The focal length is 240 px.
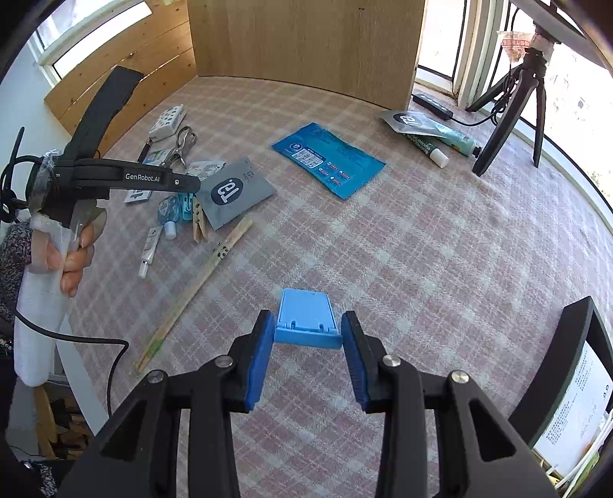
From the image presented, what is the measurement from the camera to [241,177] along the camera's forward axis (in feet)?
0.79

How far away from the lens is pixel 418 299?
176mm

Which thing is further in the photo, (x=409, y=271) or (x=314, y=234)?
(x=314, y=234)

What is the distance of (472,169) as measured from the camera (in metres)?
0.22

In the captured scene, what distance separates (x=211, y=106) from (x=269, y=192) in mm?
273

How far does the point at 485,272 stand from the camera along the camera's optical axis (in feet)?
0.57

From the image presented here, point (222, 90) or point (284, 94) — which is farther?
point (222, 90)

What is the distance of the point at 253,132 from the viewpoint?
28.6 centimetres

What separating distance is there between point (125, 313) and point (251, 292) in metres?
0.17

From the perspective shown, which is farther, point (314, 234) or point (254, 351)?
point (314, 234)

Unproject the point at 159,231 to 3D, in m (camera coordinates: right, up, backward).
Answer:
(-0.173, 0.027, -0.238)

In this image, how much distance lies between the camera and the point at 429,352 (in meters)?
0.16

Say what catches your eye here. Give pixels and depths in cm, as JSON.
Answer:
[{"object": "checked tablecloth", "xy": [422, 268], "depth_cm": 18.6}]

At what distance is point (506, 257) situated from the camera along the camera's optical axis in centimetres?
17.5

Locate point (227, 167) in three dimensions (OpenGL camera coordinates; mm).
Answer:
(-93, 103, -251)

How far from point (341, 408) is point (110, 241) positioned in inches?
13.95

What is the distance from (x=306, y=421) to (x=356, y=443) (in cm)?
4.4

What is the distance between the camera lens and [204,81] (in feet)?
1.38
